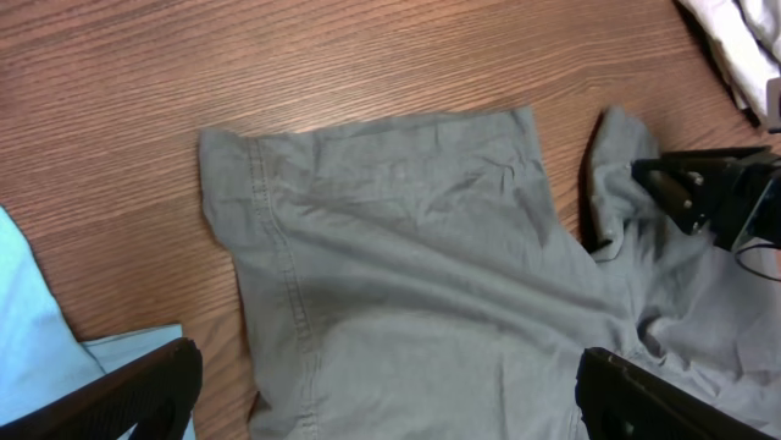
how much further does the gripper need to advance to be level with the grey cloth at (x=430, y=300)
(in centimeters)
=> About 19.7 cm, forward only.
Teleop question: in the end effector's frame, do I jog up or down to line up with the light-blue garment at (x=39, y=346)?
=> The gripper should go down.
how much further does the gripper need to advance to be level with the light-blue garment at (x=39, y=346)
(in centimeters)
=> About 11.4 cm, forward only.
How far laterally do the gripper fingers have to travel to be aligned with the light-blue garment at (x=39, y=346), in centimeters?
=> That's 21.9 cm to the left.
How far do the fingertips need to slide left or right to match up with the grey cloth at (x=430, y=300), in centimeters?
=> 3.2 cm to the right, more or less.
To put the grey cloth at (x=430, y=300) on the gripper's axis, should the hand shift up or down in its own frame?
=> You'd move down.
